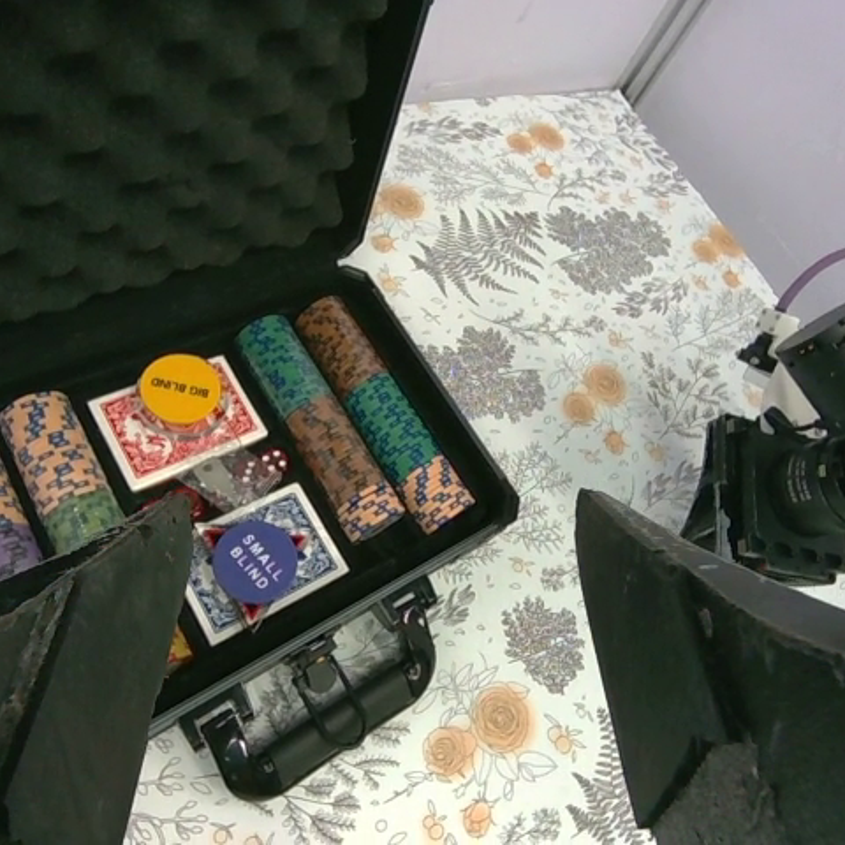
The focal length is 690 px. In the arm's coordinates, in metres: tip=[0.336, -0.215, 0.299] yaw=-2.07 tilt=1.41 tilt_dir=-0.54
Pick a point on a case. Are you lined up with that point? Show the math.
Case: at (73, 189)
Where the gripper would land if it went straight down: (254, 700)
Offset right in the picture: about -0.124 m
Offset up in the picture: about 0.213 m
Picture right, in the arm's axes = (cos(yaw), sin(yaw)) = (cos(-2.07), sin(-2.07)) = (-0.479, -0.878)
Picture up, in the arm's axes = (-sin(yaw), cos(yaw)) = (0.878, -0.479)
Move = offset right * picture right + offset up * picture up = -0.124 * (-0.479, -0.878) + 0.213 * (0.878, -0.479) = (0.246, 0.007) m
New position = tip + move = (0.336, -0.215) + (0.246, 0.007) = (0.582, -0.208) m
Distance to move = sqrt(0.246^2 + 0.007^2) = 0.246 m
Lined up (within 0.02 m)? 0.246 >= 0.02, so no
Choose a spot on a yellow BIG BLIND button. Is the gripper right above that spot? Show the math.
Yellow BIG BLIND button: at (178, 386)
Where the gripper would land if it went straight down: (254, 700)
Offset right in the picture: about -0.065 m
Offset up in the picture: about 0.178 m
Picture right, in the arm's axes = (cos(yaw), sin(yaw)) = (cos(-2.07), sin(-2.07)) = (-0.479, -0.878)
Picture up, in the arm's axes = (-sin(yaw), cos(yaw)) = (0.878, -0.479)
Move = offset right * picture right + offset up * picture up = -0.065 * (-0.479, -0.878) + 0.178 * (0.878, -0.479) = (0.187, -0.028) m
New position = tip + move = (0.336, -0.215) + (0.187, -0.028) = (0.523, -0.243) m
Distance to move = sqrt(0.187^2 + (-0.028)^2) = 0.189 m
Lined up (within 0.02 m)? 0.189 >= 0.02, so no
